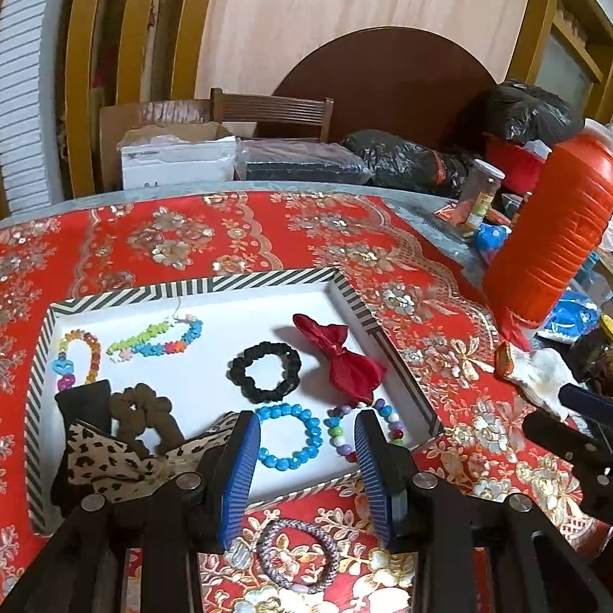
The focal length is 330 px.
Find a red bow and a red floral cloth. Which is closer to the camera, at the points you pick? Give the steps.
Red bow: pixel (354, 373), depth ≈ 28.7 cm
Red floral cloth: pixel (394, 270), depth ≈ 47.6 cm
Depths: 28.7 < 47.6
Answer: red bow
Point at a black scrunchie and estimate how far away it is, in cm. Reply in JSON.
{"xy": [254, 354], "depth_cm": 30.4}
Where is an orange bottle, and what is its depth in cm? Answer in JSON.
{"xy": [562, 222], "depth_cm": 30.7}
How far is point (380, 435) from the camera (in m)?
0.100
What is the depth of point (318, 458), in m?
0.252
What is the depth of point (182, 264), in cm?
39.2
